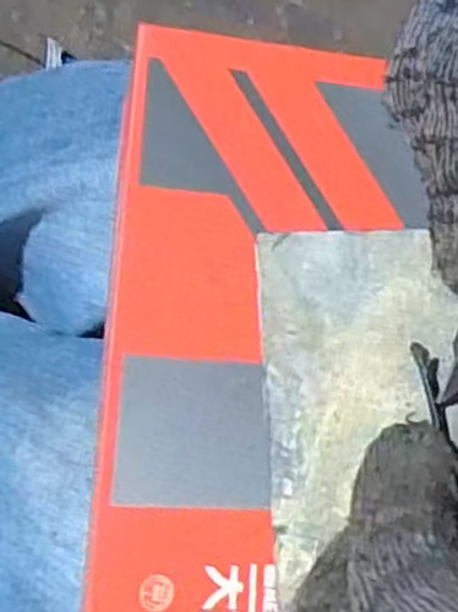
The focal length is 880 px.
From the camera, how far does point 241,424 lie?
8.59 inches

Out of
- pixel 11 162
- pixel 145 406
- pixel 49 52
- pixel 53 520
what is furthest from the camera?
pixel 49 52

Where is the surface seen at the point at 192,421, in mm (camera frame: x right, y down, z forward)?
(-8, 27, 216)

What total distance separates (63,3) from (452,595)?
26.75 inches

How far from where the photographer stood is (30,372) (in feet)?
1.111

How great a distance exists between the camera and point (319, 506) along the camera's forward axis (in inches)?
8.60

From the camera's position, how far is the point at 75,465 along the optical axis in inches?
11.10

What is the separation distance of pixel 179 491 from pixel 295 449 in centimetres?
3.0

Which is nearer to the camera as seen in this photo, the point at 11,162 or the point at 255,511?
the point at 255,511

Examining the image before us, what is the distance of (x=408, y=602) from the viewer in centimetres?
16.5

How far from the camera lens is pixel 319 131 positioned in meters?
0.231

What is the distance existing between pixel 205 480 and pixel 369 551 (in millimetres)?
50

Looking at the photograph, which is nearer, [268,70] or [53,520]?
[268,70]

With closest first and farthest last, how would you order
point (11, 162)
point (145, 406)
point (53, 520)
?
point (145, 406), point (53, 520), point (11, 162)

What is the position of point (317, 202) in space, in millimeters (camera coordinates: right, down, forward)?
(23, -27, 227)

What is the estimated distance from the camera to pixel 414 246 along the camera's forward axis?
23.1cm

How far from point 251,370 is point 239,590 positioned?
5.0 cm

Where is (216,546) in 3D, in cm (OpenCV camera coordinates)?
(-0.3, 5.5, 21.4)

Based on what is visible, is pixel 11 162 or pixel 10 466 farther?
pixel 11 162

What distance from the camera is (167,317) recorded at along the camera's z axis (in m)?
0.216

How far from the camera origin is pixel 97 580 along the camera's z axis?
20.7 cm

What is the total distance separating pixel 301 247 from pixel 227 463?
0.056 metres
